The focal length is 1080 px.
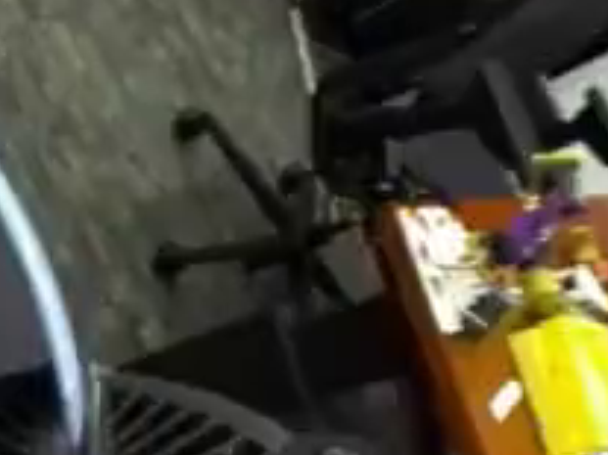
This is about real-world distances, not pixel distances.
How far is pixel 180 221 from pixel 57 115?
396 millimetres

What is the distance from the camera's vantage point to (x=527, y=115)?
6.894ft

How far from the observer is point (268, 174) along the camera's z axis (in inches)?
111.17

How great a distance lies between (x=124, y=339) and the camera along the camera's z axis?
6.826 ft

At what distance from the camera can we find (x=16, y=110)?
2052mm

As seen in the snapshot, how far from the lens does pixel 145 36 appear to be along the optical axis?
100.72 inches

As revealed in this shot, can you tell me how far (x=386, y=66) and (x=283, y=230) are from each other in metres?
0.420

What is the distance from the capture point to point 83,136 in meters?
2.210

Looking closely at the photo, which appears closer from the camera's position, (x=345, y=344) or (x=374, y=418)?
(x=345, y=344)

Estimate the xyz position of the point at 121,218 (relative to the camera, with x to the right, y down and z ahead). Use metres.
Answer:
(-0.376, -0.020, 2.219)

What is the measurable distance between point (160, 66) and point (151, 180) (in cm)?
34.4

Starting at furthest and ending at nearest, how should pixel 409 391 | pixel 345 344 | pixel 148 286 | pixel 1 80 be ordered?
pixel 409 391, pixel 148 286, pixel 1 80, pixel 345 344

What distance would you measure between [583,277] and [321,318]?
0.444 m

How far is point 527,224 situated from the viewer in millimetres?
1375

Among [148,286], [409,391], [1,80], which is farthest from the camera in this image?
[409,391]

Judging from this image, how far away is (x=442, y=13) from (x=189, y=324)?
1.265 meters

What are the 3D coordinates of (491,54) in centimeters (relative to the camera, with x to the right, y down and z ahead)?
(33.5, -32.0, 216.3)

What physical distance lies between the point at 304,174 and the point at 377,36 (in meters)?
0.708

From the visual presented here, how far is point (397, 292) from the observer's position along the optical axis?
4.607 feet

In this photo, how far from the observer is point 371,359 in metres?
1.458

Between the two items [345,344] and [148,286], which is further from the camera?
[148,286]

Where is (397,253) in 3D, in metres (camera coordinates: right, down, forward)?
(0.109, 0.034, 1.372)
